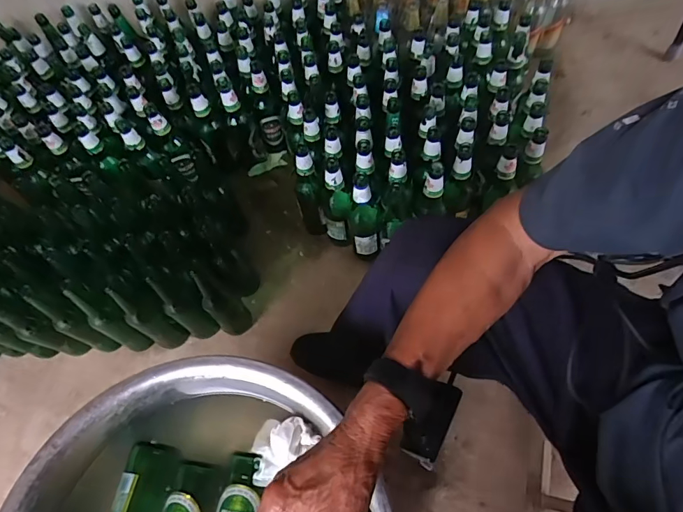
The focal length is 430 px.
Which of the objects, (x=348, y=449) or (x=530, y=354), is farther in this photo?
(x=530, y=354)

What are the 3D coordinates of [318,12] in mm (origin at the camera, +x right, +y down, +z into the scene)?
(-63, -655, 1163)

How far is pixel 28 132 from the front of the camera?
38.55 inches

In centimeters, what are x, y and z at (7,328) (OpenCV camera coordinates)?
(-62.5, 13.7, 81.0)

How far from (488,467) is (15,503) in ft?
2.286

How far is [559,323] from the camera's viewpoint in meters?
0.448

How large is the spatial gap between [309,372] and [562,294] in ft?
1.822

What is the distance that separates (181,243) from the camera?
819mm

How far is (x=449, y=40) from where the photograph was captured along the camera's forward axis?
3.384 ft

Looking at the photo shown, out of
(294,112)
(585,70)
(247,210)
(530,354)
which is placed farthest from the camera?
(585,70)

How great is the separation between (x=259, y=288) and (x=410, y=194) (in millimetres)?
404

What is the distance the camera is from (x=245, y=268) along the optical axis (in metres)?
0.925

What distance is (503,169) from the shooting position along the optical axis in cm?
83.4

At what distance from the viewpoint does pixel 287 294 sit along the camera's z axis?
957 mm

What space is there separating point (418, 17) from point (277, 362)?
38.46 inches

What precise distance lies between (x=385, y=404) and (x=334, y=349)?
0.567 meters

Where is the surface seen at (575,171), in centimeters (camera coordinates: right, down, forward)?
(17.0, -6.2, 31.5)

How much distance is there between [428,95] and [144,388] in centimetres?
83.3

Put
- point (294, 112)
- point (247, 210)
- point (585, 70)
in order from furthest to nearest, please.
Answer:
point (585, 70), point (247, 210), point (294, 112)

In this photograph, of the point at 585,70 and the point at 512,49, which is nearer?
the point at 512,49

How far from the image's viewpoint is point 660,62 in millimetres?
1250

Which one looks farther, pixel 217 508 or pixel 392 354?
pixel 217 508

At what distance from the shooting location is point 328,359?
0.898 m
